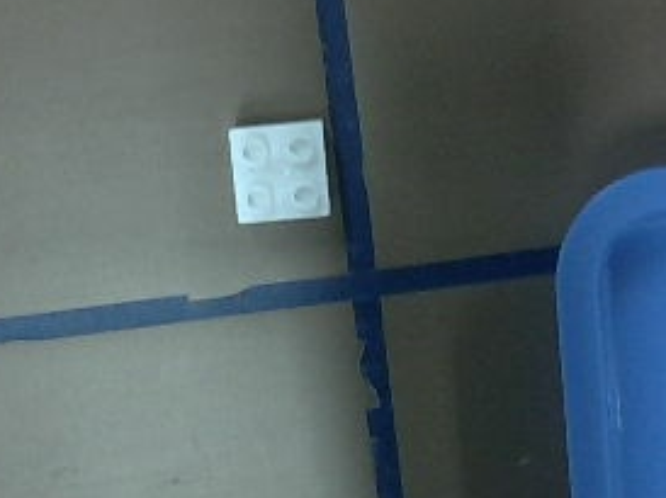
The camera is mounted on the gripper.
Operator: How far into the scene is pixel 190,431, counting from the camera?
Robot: Pixel 190,431 sits about 41.7cm away.
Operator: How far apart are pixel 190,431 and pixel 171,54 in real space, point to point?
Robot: Best guess: 13.8cm.
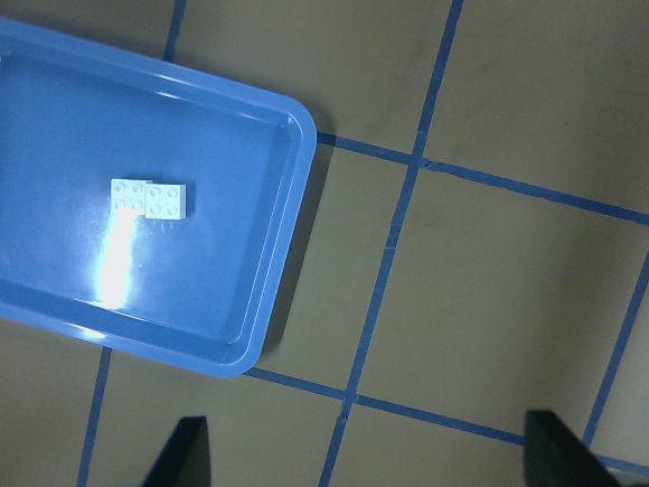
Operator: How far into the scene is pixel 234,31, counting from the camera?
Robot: Pixel 234,31 sits about 47.3cm away.
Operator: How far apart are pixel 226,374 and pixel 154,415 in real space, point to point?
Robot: Best guess: 10.6cm.
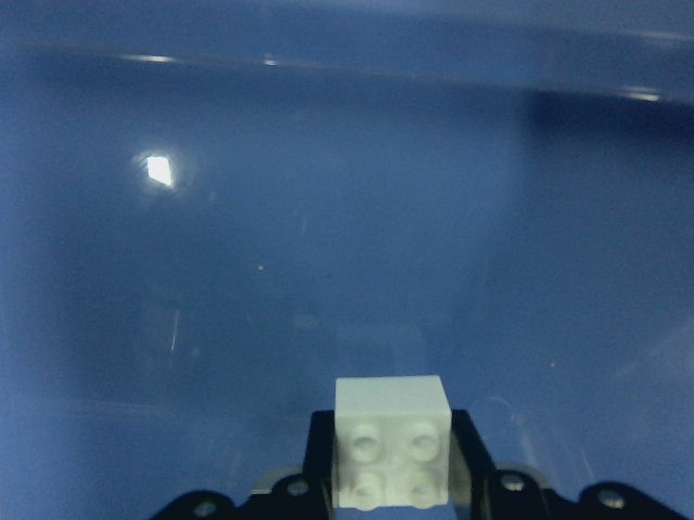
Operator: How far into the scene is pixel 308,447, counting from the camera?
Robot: Pixel 308,447 sits about 13.4cm away.
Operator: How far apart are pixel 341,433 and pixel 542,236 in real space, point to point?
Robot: Best guess: 8.7cm.
